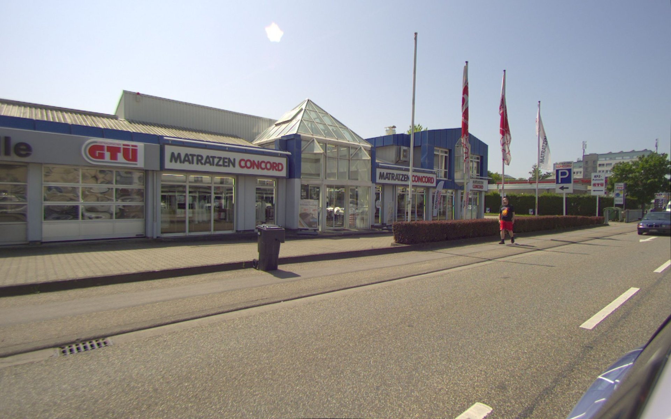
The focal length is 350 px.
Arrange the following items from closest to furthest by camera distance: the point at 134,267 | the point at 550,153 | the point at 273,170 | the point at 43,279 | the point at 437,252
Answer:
the point at 43,279, the point at 134,267, the point at 437,252, the point at 273,170, the point at 550,153

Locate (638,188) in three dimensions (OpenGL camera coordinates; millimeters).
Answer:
(37892, 2022, -42736)

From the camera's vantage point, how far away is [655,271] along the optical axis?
8104mm

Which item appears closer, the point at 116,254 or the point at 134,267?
the point at 134,267

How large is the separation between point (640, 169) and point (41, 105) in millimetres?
57558

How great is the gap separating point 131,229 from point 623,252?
17.3 m

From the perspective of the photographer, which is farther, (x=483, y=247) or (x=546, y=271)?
(x=483, y=247)

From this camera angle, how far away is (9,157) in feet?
33.2

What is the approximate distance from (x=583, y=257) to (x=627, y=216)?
3499 centimetres

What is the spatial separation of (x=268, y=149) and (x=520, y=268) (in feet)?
37.2

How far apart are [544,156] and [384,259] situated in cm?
1522

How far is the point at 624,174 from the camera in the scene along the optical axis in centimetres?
4411

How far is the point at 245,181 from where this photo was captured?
15.6 meters

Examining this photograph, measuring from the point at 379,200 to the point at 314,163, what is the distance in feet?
17.7

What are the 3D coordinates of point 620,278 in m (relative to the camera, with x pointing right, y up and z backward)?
(6.11, -1.48, -7.33)

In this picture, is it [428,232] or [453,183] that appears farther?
[453,183]

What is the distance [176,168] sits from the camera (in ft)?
43.1

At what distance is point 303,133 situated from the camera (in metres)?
16.9

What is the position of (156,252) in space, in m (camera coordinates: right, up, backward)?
(-4.85, -1.26, -9.63)

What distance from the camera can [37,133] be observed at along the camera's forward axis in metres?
10.5

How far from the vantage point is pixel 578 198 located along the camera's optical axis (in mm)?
43751

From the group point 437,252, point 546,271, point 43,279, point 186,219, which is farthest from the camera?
point 186,219

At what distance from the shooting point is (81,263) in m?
7.79
